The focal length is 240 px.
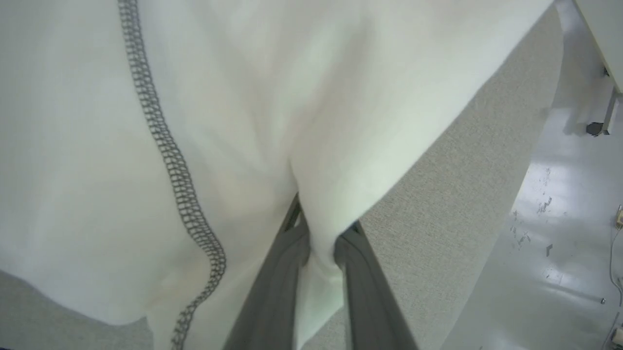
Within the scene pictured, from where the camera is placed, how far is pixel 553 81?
0.793ft

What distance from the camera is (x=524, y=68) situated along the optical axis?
0.719 ft

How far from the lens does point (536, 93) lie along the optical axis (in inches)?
9.06

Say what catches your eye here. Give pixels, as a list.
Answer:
- garment [219, 97]
